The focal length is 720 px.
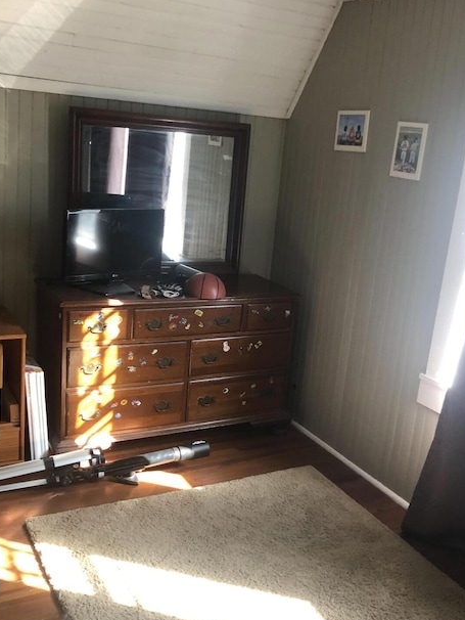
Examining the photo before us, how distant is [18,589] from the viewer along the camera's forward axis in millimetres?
2495

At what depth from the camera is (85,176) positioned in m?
3.58

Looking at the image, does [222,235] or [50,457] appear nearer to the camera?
[50,457]

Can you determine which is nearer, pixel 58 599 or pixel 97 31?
pixel 58 599

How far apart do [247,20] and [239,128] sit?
0.56 meters

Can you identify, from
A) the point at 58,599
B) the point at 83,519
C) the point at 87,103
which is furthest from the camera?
the point at 87,103

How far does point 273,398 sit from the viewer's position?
3.95 m

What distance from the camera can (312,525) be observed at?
3036 mm

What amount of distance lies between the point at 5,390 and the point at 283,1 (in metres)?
2.26

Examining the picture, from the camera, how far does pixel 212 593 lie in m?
2.54

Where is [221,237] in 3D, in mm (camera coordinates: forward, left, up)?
(4071, 61, 401)

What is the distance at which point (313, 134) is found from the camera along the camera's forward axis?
12.8 ft

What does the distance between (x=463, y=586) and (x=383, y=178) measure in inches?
71.9

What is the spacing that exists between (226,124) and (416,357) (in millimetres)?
1609

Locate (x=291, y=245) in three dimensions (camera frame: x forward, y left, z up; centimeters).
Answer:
(410, -34, 37)

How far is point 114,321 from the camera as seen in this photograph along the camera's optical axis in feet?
11.1

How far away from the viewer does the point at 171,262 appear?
156 inches

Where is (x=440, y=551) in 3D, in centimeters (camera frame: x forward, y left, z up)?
(296, -88, -102)

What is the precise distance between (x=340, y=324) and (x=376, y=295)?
0.33 m

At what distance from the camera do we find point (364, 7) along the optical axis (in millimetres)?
3499

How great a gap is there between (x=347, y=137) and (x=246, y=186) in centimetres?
70

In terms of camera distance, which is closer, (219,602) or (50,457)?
(219,602)

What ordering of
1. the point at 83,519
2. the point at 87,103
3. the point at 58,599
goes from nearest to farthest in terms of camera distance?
the point at 58,599 → the point at 83,519 → the point at 87,103
